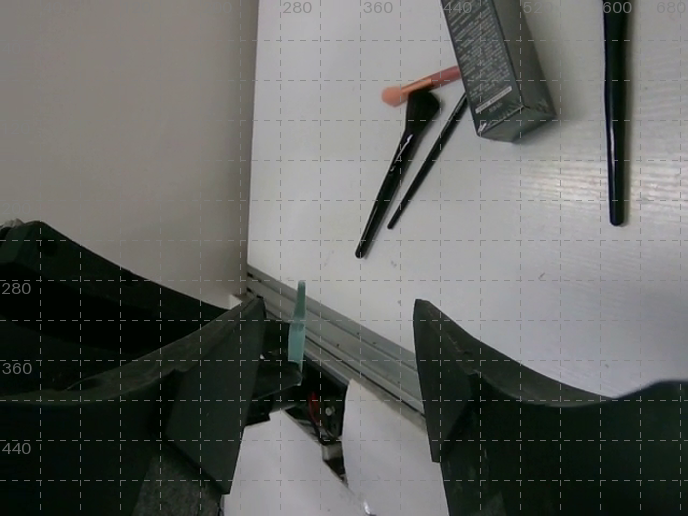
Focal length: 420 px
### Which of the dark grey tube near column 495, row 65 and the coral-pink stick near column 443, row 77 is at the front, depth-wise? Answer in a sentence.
Out of the dark grey tube near column 495, row 65 and the coral-pink stick near column 443, row 77, closest to the camera is the dark grey tube.

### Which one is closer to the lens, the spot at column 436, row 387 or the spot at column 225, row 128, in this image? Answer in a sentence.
Measured from the camera, the closer of the spot at column 436, row 387 and the spot at column 225, row 128 is the spot at column 436, row 387.

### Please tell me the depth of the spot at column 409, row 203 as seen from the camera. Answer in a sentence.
The photo places the spot at column 409, row 203 at a depth of 42.3cm.

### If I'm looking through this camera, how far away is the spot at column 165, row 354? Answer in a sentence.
The distance from the camera to the spot at column 165, row 354 is 9.4cm.

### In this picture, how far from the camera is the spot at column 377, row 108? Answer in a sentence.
The photo places the spot at column 377, row 108 at a depth of 45.5cm.

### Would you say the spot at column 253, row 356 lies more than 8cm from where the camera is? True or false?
True

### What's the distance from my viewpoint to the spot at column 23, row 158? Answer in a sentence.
In camera coordinates, the spot at column 23, row 158 has a depth of 60.9cm.

